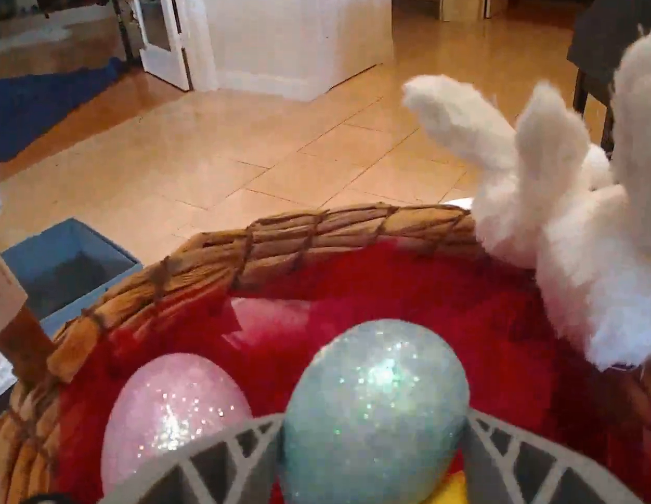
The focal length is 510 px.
The camera is separated from the pale blue-green glitter easter egg at (x=375, y=420) by 10.5 centimeters.
From the camera, point (x=425, y=144) is more distant than point (x=608, y=9) by 133.8 centimeters.
In the comparison between the pink glitter egg at (x=169, y=423) and point (x=455, y=334), the closer to the camera is the pink glitter egg at (x=169, y=423).
Along the optical axis, point (x=346, y=87) is offset behind point (x=121, y=140) by 43.2 centimeters.
The depth of point (x=304, y=178) is 226.1 centimeters.
Point (x=245, y=442) has a depth from the camera of 10.6 centimeters.
